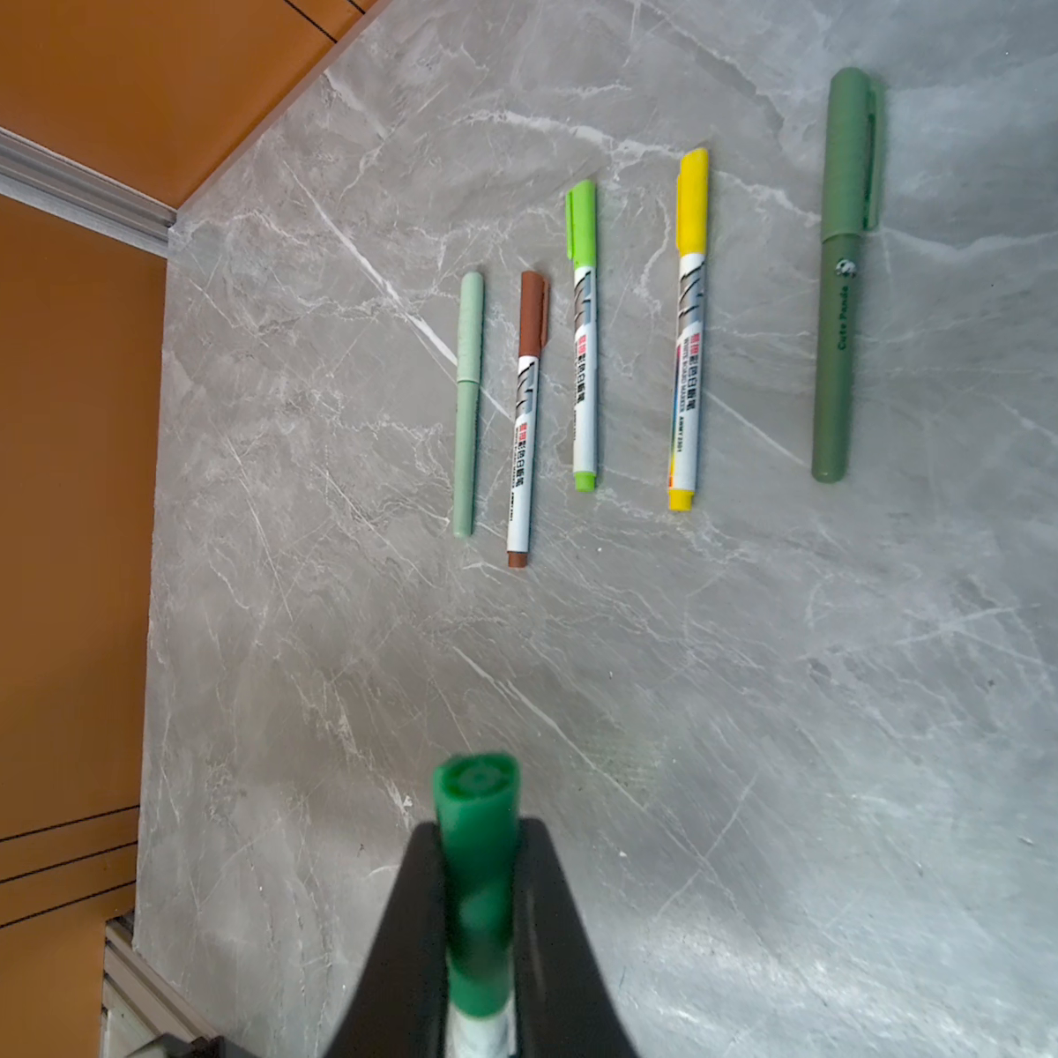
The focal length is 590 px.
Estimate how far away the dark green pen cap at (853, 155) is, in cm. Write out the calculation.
Real size: about 5.6 cm
Edge pixels: (849, 233), (858, 69)
Apparent size = sqrt((858 - 849)^2 + (233 - 69)^2) = 164 px
Depth = focal length * real size / apparent size = 590 * 5.6 / 164 = 20.1 cm
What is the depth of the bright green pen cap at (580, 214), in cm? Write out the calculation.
Real size: about 3.9 cm
Edge pixels: (580, 182), (582, 266)
Apparent size = sqrt((582 - 580)^2 + (266 - 182)^2) = 84 px
Depth = focal length * real size / apparent size = 590 * 3.9 / 84 = 27.4 cm
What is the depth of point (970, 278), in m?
0.194
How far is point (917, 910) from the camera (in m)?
0.189
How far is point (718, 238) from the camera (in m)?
0.252
